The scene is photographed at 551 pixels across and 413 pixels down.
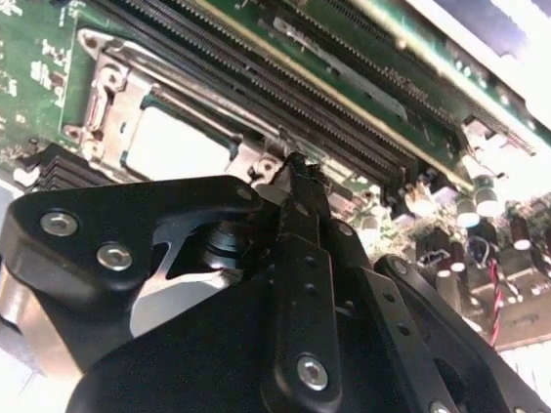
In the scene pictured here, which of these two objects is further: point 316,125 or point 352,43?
point 316,125

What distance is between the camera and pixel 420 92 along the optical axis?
0.13 m

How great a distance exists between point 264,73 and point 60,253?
0.09 meters

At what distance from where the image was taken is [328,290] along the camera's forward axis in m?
0.08

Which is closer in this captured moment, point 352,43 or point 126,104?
point 352,43

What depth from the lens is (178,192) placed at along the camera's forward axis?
97 millimetres

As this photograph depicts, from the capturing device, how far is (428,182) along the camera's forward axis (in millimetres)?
139

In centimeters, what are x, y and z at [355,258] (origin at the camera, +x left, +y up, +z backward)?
(-2.2, -1.5, -11.0)

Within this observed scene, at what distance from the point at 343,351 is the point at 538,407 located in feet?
0.14

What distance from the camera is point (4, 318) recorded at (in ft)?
0.25

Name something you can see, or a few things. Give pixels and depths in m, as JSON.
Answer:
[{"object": "chip", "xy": [172, 144], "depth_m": 0.162}]

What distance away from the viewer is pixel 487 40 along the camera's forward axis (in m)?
0.05

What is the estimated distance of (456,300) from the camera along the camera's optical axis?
18.1 centimetres

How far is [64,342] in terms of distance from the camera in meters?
0.06

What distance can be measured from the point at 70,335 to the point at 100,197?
29mm

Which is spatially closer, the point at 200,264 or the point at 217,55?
the point at 200,264

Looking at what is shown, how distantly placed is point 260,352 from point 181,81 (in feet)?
0.36

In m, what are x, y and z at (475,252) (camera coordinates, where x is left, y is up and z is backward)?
(-0.084, -0.019, -0.163)
